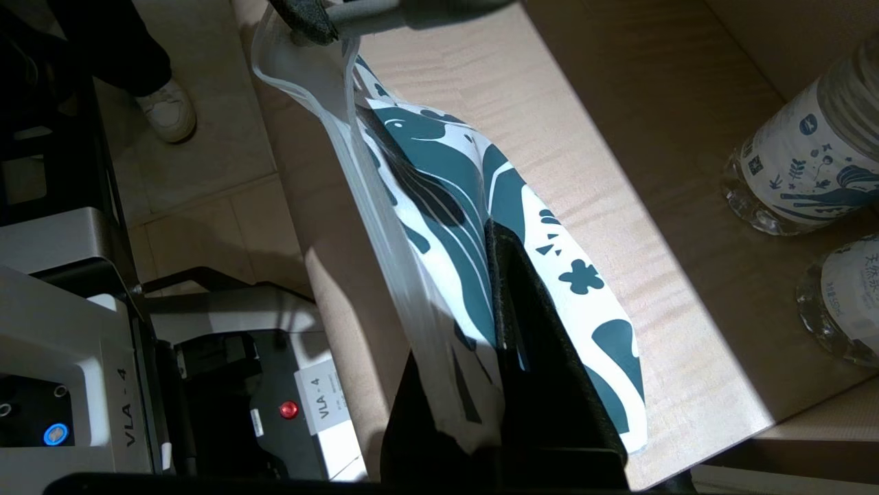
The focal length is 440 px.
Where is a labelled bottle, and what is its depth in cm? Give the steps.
Location: (838, 289)
Edge pixels: (837, 249), (837, 355)
Size in the image = 355 − 249 = 106 px
Physical size ≈ 5.9 cm
Distance from the camera = focal length × physical size ÷ size in the image = 440 × 5.9 ÷ 106 = 24.5 cm
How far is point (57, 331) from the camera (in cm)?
28.2
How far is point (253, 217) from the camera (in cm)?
110.0
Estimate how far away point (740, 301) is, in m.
0.257
